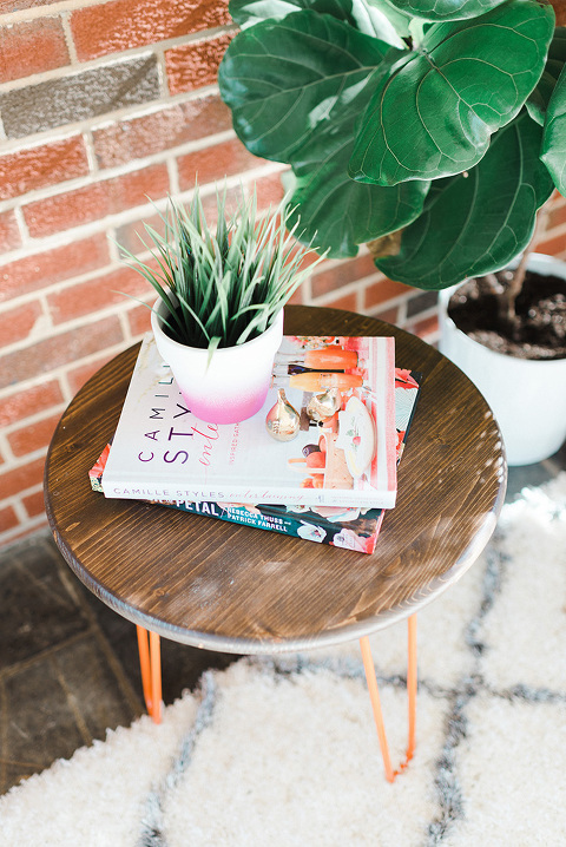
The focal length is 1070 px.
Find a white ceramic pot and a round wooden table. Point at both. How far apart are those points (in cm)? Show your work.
White ceramic pot: at (223, 372), depth ≈ 89.3 cm
Round wooden table: at (268, 564), depth ≈ 89.6 cm
Gap across the image ≈ 16.5 cm
Depth gap = 89.6 − 89.3 = 0.3 cm
Total distance = √(gap across the image² + depth gap²) = √(16.5² + 0.3²) = 16.5 cm
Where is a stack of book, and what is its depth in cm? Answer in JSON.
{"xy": [269, 467], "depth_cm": 90.2}
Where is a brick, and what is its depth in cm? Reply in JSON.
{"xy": [96, 201], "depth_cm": 117.7}
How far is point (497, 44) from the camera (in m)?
0.91
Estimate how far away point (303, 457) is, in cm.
90.9
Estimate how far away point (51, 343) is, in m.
1.26
